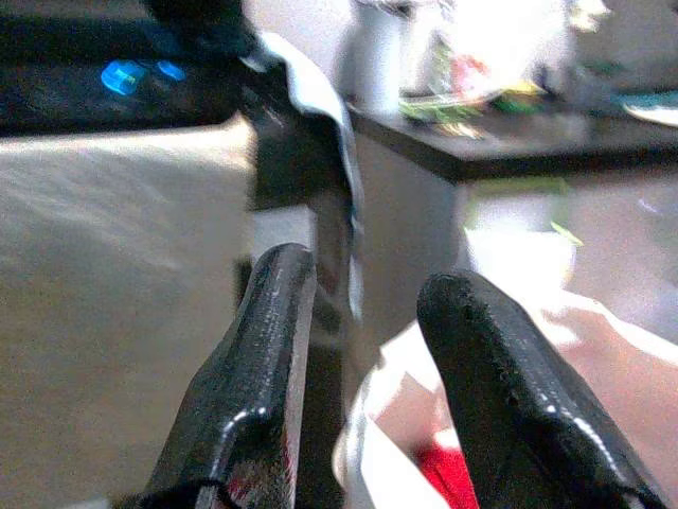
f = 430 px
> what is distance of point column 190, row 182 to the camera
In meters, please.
0.311 meters
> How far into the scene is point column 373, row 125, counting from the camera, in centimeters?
88.5 centimeters
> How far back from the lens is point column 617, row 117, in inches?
36.9 inches
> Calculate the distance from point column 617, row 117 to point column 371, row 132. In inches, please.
21.6 inches
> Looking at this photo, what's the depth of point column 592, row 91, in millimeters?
1059 millimeters
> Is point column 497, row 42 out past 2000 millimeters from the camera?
nope
